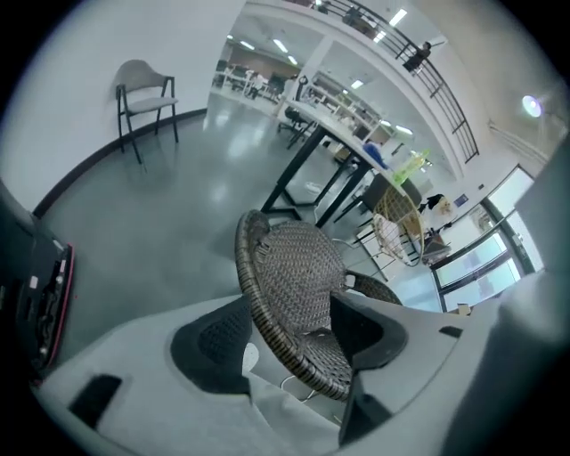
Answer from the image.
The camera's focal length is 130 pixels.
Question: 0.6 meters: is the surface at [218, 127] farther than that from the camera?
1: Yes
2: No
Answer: 1

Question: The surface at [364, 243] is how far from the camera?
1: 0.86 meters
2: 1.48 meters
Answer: 2

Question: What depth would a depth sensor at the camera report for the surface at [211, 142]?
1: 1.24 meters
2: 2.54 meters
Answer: 1

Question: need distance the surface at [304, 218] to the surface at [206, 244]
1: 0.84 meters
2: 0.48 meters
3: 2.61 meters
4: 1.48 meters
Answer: 1

